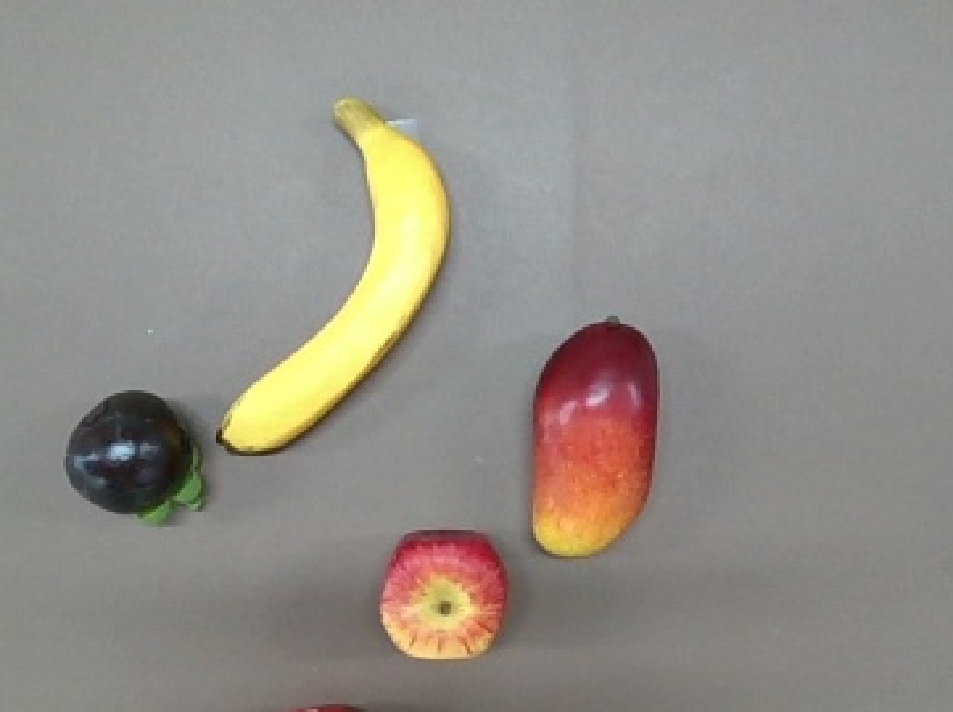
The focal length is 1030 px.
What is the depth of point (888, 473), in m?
0.557
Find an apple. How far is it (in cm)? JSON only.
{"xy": [444, 594], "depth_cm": 50.2}
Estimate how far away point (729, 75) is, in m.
0.532
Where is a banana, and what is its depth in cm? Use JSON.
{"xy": [397, 280], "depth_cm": 51.1}
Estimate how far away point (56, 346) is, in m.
0.544
